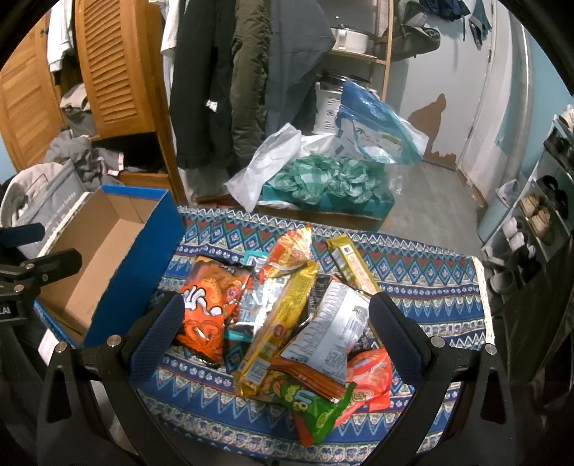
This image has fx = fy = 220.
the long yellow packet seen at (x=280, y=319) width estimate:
3.6 cm
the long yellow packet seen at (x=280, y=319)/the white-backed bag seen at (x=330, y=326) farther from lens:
the long yellow packet
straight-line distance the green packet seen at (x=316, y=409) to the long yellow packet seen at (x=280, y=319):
13.0 cm
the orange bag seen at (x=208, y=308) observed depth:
27.7 cm
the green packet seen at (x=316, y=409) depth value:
17.5 cm
